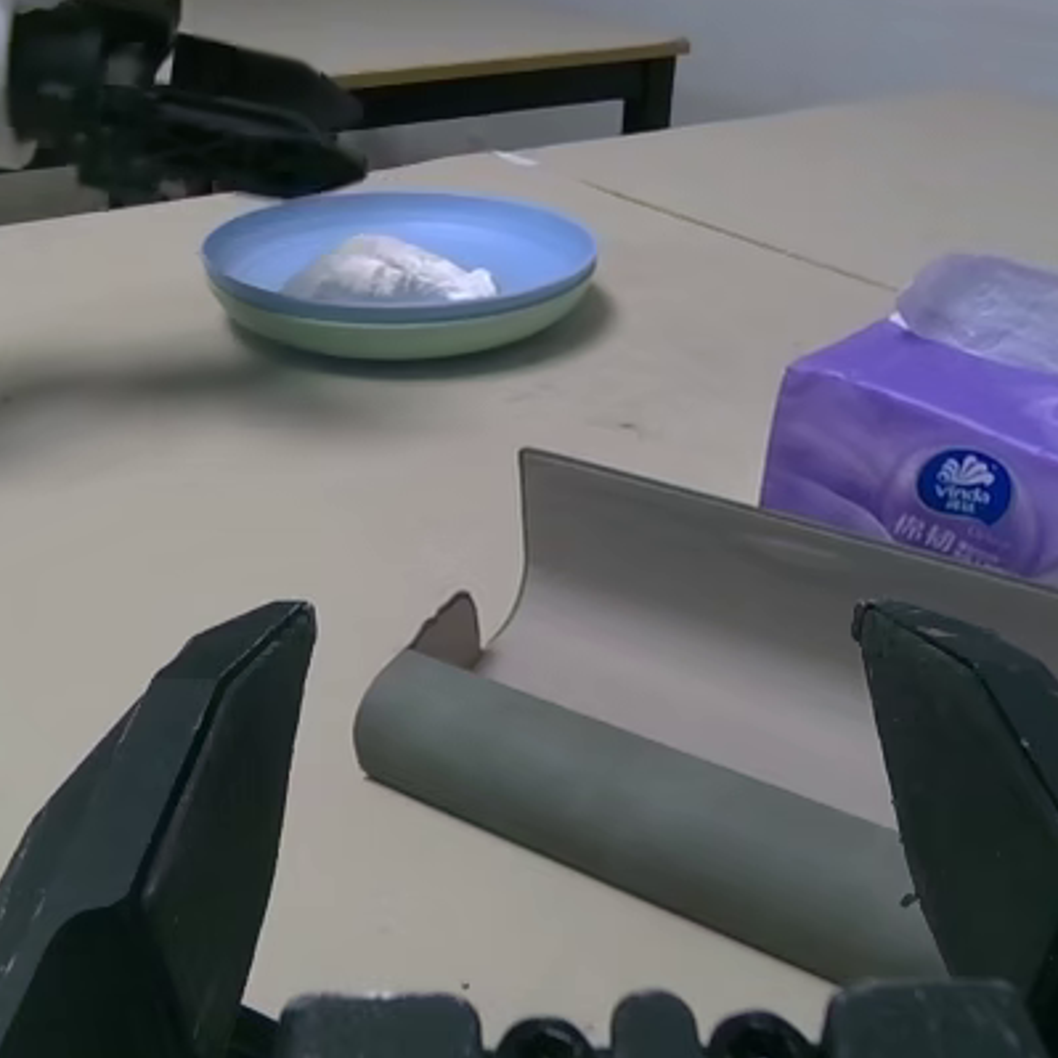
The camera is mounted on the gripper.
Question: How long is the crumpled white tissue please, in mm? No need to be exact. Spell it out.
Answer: Seventy-nine millimetres

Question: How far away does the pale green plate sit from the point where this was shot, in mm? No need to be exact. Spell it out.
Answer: Four hundred thirty-eight millimetres

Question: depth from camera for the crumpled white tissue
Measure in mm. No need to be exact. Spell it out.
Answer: Four hundred forty-seven millimetres

